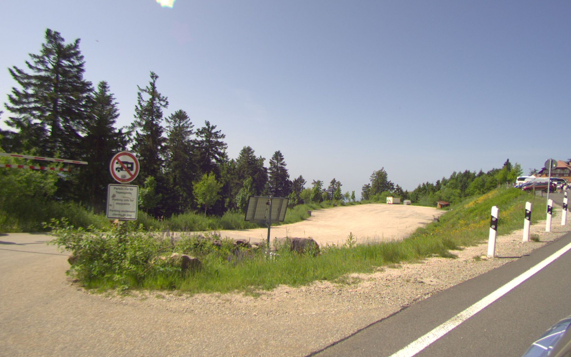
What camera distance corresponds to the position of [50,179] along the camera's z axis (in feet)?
50.2

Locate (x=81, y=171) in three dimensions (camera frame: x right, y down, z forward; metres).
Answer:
(-24.42, -0.79, 38.76)

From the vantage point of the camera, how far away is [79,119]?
39.2 m

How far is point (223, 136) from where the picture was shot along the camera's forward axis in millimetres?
69751

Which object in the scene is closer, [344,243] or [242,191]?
[344,243]

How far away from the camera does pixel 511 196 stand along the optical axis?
138ft

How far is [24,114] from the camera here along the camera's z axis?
3793 cm

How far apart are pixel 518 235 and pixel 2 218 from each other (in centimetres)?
1876

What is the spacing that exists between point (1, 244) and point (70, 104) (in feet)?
121

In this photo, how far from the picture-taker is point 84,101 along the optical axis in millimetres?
41461

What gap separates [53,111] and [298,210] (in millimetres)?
37353

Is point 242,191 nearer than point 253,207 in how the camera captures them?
No

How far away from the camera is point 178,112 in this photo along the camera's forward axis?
6430 cm

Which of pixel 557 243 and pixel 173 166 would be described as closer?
pixel 557 243

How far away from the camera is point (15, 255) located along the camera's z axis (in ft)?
27.6

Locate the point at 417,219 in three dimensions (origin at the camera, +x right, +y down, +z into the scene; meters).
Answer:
(25.40, 7.66, 63.20)

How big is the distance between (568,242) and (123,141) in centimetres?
4432

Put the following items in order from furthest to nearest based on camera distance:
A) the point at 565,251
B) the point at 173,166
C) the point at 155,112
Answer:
the point at 173,166, the point at 155,112, the point at 565,251

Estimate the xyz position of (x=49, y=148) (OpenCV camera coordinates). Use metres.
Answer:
(-26.89, -3.35, 36.96)

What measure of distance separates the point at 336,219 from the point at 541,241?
47.2m

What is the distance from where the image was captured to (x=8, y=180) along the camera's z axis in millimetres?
13575

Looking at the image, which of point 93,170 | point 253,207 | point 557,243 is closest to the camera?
point 557,243

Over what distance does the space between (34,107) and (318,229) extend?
1445 inches
